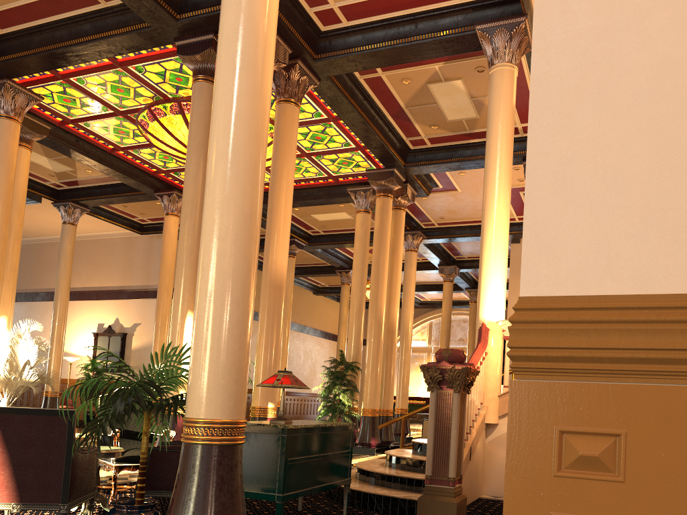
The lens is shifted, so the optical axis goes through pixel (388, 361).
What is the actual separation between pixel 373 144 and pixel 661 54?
33.6 ft

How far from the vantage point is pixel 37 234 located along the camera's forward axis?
66.9 ft

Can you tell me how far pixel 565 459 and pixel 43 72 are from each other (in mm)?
11394

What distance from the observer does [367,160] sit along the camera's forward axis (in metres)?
12.4

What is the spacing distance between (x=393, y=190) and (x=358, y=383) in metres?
4.23

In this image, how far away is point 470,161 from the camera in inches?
455

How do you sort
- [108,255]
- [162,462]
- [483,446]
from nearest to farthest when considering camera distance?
[162,462] < [483,446] < [108,255]

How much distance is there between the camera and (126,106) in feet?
34.8

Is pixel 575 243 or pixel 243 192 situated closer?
pixel 575 243

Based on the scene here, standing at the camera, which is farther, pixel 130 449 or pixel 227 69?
pixel 130 449

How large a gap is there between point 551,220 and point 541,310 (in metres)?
0.22

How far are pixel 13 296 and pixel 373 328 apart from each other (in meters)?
6.62

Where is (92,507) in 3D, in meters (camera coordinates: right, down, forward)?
(-2.28, 1.13, 4.51)

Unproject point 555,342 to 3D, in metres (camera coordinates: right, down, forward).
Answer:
(0.39, -0.04, 1.36)

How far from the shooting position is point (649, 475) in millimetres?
1269

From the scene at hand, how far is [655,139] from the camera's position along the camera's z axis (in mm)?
1341

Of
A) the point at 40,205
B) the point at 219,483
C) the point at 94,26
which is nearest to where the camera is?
the point at 219,483

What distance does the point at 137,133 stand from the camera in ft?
38.2

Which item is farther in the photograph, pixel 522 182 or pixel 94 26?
pixel 522 182

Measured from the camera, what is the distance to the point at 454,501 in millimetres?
5255

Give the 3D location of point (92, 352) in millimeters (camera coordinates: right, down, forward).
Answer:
(-9926, -300, 19473)

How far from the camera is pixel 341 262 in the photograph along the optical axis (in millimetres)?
20741

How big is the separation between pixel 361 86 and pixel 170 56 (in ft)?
9.67
